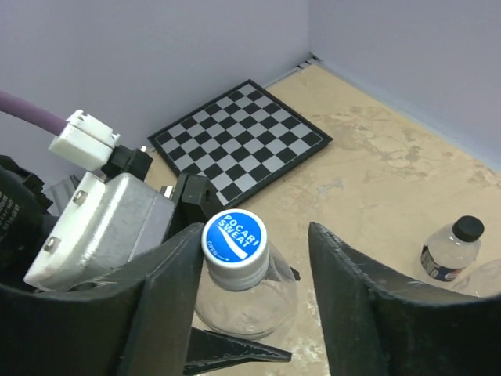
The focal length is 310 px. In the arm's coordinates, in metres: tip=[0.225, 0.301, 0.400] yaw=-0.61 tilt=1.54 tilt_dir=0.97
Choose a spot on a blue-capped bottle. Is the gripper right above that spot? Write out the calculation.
Blue-capped bottle: pixel (228, 303)
Going straight down, the gripper lands at: (253, 229)
Gap right in the image ≈ -0.020 m
Gap up in the image ≈ -0.022 m
Image right, in the arm's axes = (cos(yaw), sin(yaw)) = (cos(-0.61), sin(-0.61)) = (0.820, -0.573)
Image up, in the arm's axes = (-sin(yaw), cos(yaw)) = (0.573, 0.820)
Move = gap right · image right + gap up · image up = -0.020 · (0.820, -0.573) + (-0.022) · (0.573, 0.820) = (-0.029, -0.007) m
New position = tip + move = (0.225, 0.301) + (-0.029, -0.007) = (0.196, 0.294) m
Length of the move = √((-0.029)² + (-0.007)²) = 0.030 m
Lined up (within 0.02 m)? 0.030 ≥ 0.02, so no
